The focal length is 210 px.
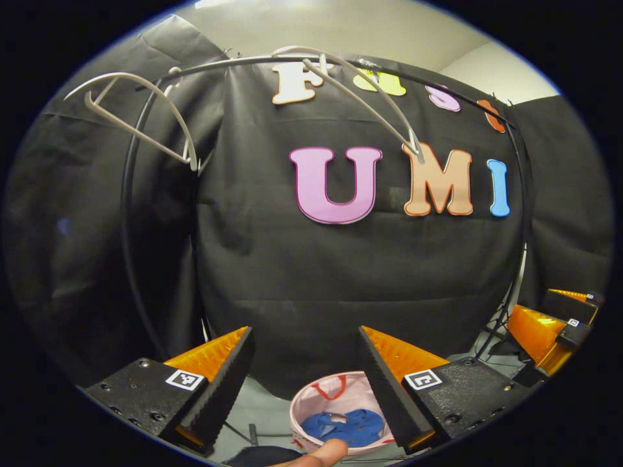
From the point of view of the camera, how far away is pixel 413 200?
62.6cm

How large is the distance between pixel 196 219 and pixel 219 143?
0.315 m

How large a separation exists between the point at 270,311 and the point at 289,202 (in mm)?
422

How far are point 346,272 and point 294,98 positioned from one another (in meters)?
0.744

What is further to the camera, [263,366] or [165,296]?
[263,366]

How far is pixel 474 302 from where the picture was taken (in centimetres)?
66.4

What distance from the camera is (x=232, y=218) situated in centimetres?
64.1

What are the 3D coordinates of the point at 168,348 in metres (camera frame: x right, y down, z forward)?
(-0.439, 0.403, 0.427)

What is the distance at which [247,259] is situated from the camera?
0.652 metres

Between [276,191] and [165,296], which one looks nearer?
[165,296]

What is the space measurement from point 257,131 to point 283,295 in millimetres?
660

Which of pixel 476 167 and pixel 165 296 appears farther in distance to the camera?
pixel 476 167

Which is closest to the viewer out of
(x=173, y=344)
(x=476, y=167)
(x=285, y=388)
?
(x=173, y=344)

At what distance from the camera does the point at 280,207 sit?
0.655 m

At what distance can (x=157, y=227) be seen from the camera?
0.433 metres

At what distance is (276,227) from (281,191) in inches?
5.23

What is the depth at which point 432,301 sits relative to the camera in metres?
0.657

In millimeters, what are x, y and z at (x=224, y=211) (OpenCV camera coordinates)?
(-286, -84, 634)

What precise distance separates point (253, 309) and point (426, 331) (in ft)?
2.285

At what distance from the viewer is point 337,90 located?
0.616 metres

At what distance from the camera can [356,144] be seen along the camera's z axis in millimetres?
630

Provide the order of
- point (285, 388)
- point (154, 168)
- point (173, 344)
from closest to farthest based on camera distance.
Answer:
point (154, 168), point (173, 344), point (285, 388)

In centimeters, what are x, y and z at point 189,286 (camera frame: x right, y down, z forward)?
(-40.3, 19.9, 58.3)
